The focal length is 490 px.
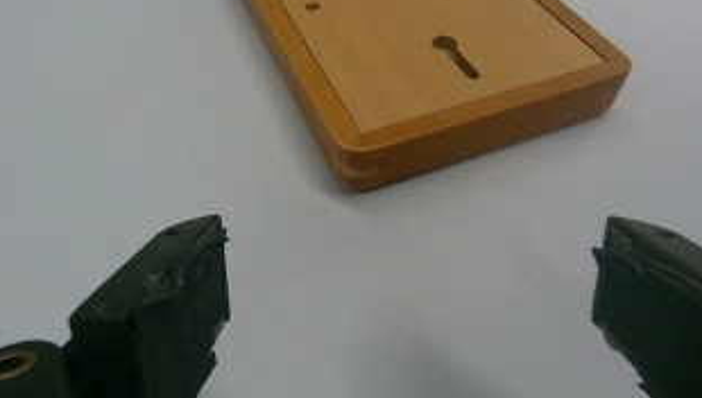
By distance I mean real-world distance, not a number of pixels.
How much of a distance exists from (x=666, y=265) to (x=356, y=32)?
0.151 meters

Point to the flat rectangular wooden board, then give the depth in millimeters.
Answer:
(422, 48), 190 millimeters

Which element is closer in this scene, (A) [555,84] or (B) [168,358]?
(B) [168,358]

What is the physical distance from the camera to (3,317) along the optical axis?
147mm

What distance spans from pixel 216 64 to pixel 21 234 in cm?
10.3

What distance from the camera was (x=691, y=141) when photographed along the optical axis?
19.3cm

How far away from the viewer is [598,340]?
0.463 ft

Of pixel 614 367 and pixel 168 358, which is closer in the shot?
pixel 168 358

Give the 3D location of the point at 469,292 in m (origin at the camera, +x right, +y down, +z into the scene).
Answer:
(0.037, 0.029, 0.151)

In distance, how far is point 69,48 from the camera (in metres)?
0.230

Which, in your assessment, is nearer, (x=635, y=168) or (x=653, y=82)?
(x=635, y=168)

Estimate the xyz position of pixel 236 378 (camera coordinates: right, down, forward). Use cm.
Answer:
(-3.1, 5.0, 13.5)

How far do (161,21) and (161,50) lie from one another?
2.4 cm

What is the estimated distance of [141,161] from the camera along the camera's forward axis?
18.7cm

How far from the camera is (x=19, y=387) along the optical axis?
0.058 m

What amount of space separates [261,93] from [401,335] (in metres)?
0.119

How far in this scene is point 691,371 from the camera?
6.9 cm

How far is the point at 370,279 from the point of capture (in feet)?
0.507
